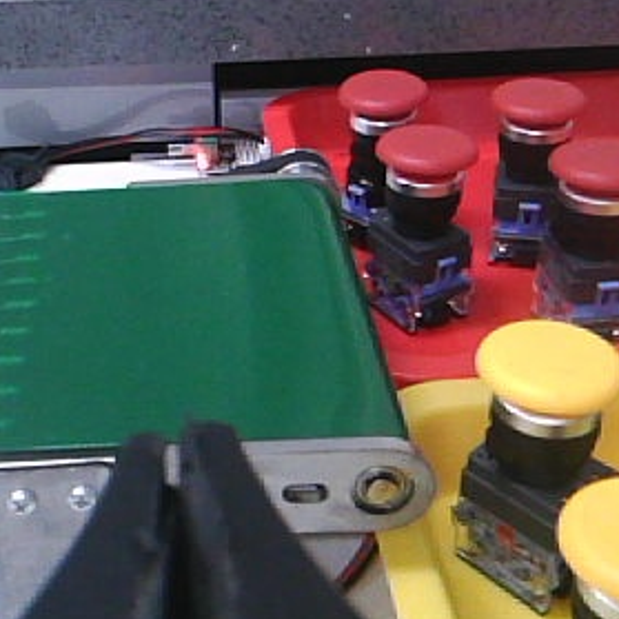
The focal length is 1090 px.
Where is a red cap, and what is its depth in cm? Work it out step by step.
Pixel: (420, 151)
Opposite edges: (376, 154), (475, 154)
Apparent size = 475 − 376 = 99 px
True size ≈ 3.7 cm
Distance = focal length × true size ÷ apparent size = 1090 × 3.7 ÷ 99 = 40.7 cm
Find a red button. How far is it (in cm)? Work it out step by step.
Pixel: (384, 92)
Opposite edges: (338, 95), (427, 95)
Apparent size = 427 − 338 = 89 px
True size ≈ 3.7 cm
Distance = focal length × true size ÷ apparent size = 1090 × 3.7 ÷ 89 = 45.3 cm
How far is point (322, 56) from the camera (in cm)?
57.0
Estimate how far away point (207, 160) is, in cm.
58.5
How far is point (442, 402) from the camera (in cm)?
35.7
